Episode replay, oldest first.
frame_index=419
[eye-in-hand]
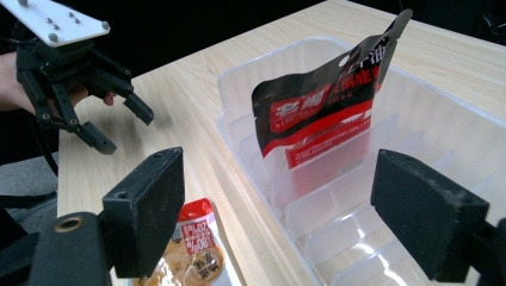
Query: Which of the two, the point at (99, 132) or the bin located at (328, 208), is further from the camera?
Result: The point at (99, 132)
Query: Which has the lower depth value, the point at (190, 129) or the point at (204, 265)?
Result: The point at (204, 265)
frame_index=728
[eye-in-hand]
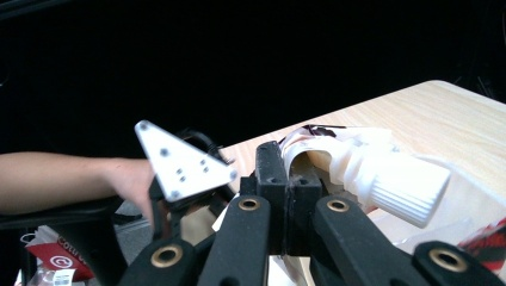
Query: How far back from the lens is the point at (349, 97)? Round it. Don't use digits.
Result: One hundred ten centimetres
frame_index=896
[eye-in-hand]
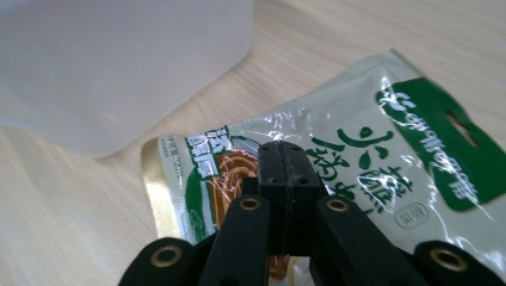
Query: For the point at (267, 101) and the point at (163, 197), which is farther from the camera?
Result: The point at (267, 101)
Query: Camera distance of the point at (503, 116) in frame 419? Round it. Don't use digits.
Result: Twenty-eight centimetres
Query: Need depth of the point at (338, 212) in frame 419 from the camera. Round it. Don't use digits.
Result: Twenty-one centimetres
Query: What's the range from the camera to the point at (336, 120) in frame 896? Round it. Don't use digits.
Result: Fourteen centimetres
